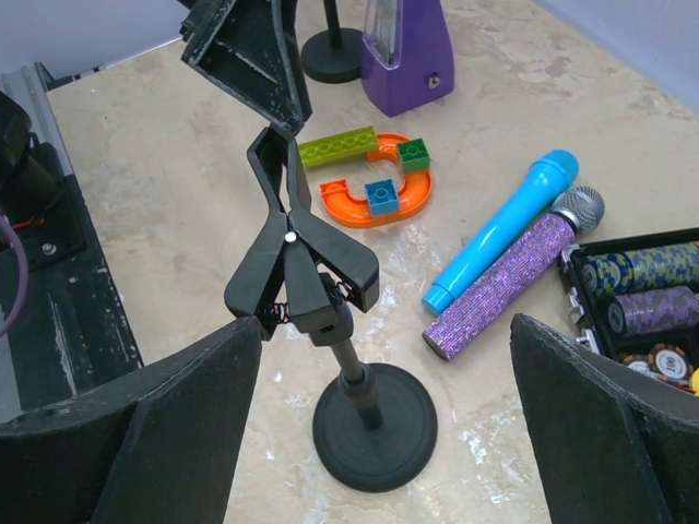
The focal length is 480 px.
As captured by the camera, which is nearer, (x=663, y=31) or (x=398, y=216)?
(x=398, y=216)

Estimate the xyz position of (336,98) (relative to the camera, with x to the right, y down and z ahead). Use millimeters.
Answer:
(-16, -222, 651)

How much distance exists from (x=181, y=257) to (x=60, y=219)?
0.16 metres

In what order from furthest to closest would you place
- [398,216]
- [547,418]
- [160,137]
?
[160,137] > [398,216] > [547,418]

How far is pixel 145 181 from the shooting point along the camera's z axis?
61.4cm

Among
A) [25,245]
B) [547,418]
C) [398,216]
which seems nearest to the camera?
[547,418]

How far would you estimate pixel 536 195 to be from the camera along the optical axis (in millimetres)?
482

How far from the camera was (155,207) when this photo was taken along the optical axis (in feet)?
1.93

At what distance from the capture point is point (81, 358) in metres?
0.49

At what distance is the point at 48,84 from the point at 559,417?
88.6 centimetres

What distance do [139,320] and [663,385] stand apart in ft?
1.67

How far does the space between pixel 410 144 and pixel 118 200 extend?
0.36 meters

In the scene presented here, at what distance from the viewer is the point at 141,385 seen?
9.2 cm

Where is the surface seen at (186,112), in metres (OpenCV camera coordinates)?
(-0.223, -0.205, 0.673)

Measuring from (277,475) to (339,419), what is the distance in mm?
70

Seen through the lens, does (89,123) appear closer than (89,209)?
No

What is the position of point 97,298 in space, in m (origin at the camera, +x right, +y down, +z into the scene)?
(-0.268, 0.040, 0.528)

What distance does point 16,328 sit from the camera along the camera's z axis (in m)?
0.52

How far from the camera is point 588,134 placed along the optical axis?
0.56 meters

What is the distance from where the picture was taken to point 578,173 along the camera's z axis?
53.6 centimetres

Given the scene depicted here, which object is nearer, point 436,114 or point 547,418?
point 547,418

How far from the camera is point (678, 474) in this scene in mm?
62

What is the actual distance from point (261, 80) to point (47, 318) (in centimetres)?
36.6
